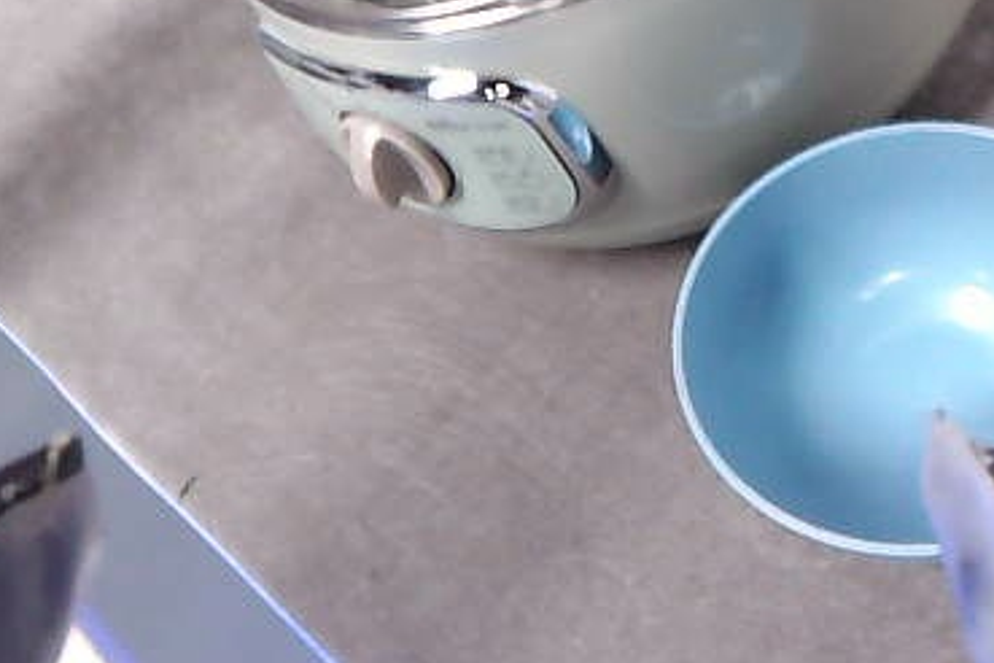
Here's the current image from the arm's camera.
How far left or right should I steer the arm to line up with the steel pot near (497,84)?
Answer:
Left: 0.6 cm.
Find the depth of the steel pot.
Answer:
32.9 cm.
